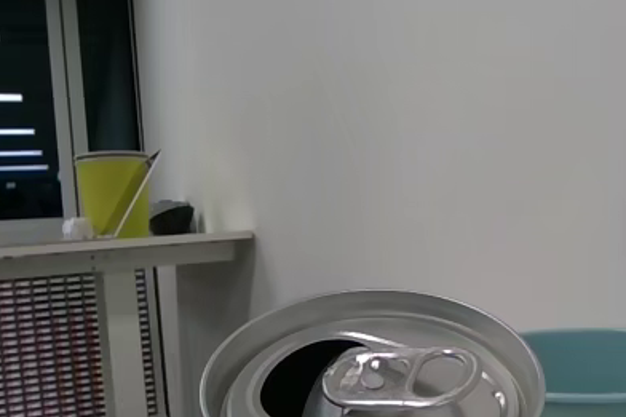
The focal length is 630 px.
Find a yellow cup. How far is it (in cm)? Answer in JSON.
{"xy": [106, 189], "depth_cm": 169.3}
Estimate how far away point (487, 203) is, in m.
0.665
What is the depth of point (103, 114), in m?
3.379
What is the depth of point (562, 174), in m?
0.562
